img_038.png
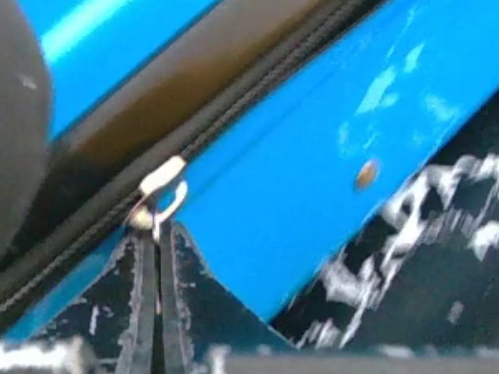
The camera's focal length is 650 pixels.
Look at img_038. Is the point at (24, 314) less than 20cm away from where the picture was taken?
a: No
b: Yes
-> b
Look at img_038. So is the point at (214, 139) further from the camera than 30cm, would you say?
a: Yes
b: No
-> b
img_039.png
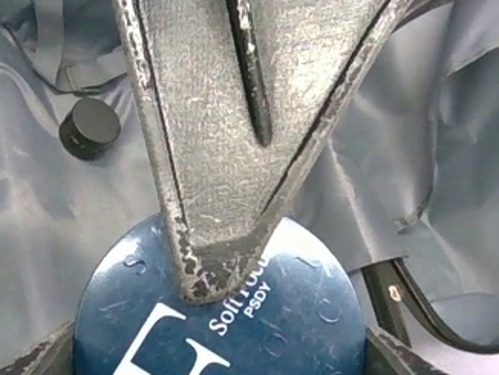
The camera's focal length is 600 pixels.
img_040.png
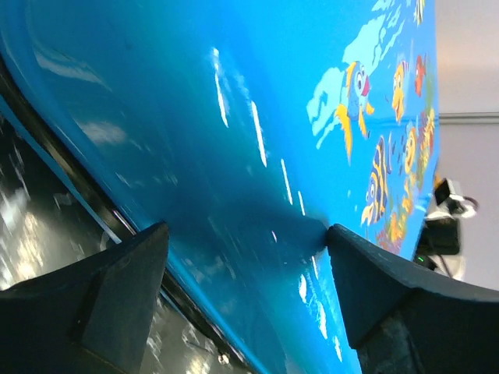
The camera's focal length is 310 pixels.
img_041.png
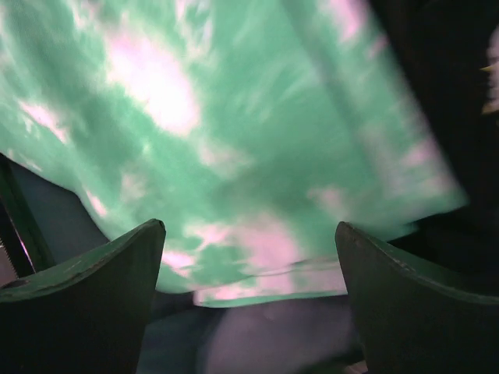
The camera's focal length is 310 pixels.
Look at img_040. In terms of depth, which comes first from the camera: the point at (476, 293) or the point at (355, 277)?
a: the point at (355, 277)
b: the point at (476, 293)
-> b
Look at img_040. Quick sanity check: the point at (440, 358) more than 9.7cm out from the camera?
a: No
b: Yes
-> a
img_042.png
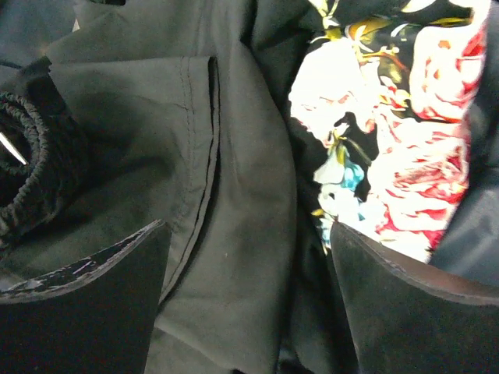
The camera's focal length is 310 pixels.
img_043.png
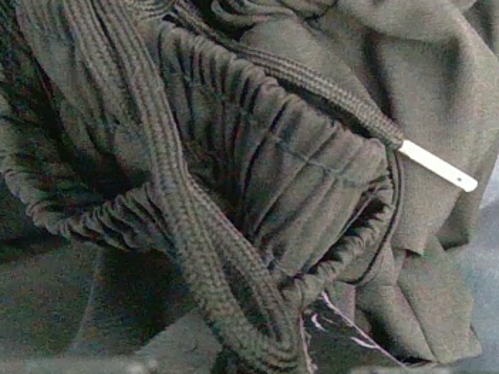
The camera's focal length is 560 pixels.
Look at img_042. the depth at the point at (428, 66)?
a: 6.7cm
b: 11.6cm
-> b
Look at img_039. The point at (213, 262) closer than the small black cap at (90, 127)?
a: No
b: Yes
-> b
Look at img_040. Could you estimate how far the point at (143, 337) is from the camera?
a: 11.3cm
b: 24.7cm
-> a
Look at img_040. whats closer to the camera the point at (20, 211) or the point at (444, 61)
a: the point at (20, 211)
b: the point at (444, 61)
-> a
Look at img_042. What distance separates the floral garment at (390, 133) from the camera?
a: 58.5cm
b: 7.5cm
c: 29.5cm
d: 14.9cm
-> d
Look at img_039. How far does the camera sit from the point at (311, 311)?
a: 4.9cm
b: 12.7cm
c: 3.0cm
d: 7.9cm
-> b
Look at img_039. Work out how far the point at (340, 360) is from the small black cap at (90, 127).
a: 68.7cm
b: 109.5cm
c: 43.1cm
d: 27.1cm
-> c
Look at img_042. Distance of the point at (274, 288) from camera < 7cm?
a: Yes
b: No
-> b
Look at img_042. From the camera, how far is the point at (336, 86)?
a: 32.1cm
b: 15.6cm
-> b
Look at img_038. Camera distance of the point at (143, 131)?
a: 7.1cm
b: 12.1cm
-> b
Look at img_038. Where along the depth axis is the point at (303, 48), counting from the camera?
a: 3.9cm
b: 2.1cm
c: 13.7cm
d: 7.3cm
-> c
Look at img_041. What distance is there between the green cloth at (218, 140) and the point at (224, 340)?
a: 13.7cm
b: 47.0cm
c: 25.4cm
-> a
